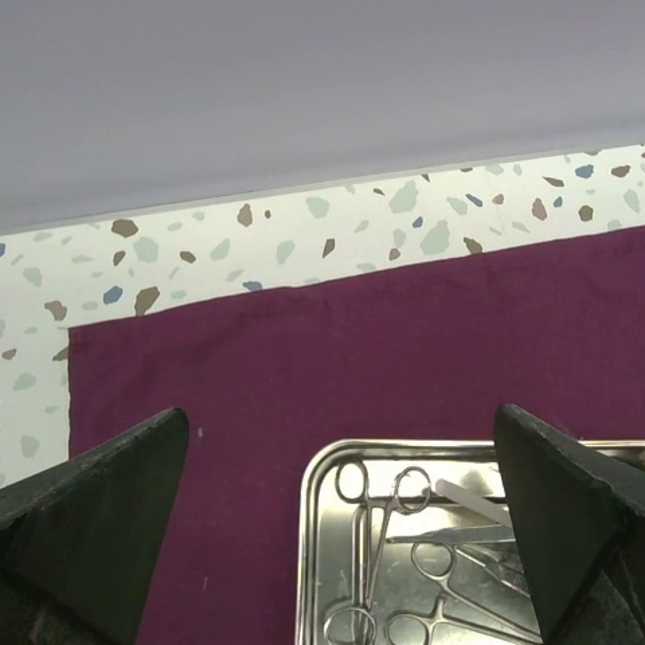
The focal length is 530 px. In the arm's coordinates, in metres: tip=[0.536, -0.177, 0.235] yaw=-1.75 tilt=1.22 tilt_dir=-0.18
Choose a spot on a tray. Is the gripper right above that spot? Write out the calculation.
Tray: pixel (329, 551)
Spot straight below the gripper: (346, 483)
Offset right in the picture ≈ -0.010 m
Offset up in the picture ≈ -0.042 m
Picture right, in the arm's axes = (cos(yaw), sin(yaw)) = (cos(-1.75), sin(-1.75)) = (-0.178, -0.984)
Picture up, in the arm's axes = (-sin(yaw), cos(yaw)) = (0.984, -0.178)
Move = offset right × picture right + offset up × picture up = -0.010 × (-0.178, -0.984) + (-0.042) × (0.984, -0.178) = (-0.040, 0.017) m
Goal = tip + move = (0.536, -0.177) + (-0.040, 0.017) = (0.496, -0.160) m
Length of the move = √((-0.040)² + 0.017²) = 0.043 m
Lined up (within 0.02 m)? 0.043 ≥ 0.02, so no
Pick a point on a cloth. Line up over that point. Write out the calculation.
Cloth: pixel (583, 329)
Spot straight below the gripper: (346, 483)
Offset right in the picture ≈ 0.177 m
Offset up in the picture ≈ 0.111 m
Picture right, in the arm's axes = (cos(yaw), sin(yaw)) = (cos(-1.75), sin(-1.75)) = (-0.178, -0.984)
Picture up, in the arm's axes = (-sin(yaw), cos(yaw)) = (0.984, -0.178)
Move = offset right × picture right + offset up × picture up = 0.177 × (-0.178, -0.984) + 0.111 × (0.984, -0.178) = (0.078, -0.194) m
Goal = tip + move = (0.536, -0.177) + (0.078, -0.194) = (0.614, -0.371) m
Length of the move = √(0.078² + (-0.194)²) = 0.209 m
Lined up already (within 0.02 m)? 0.209 ≥ 0.02, so no
